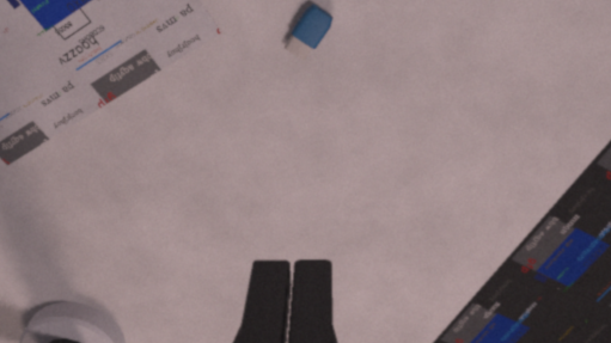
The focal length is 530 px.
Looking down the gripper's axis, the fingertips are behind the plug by 236 millimeters.
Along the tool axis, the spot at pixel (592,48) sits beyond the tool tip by 247 millimeters.
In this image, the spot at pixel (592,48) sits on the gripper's right.
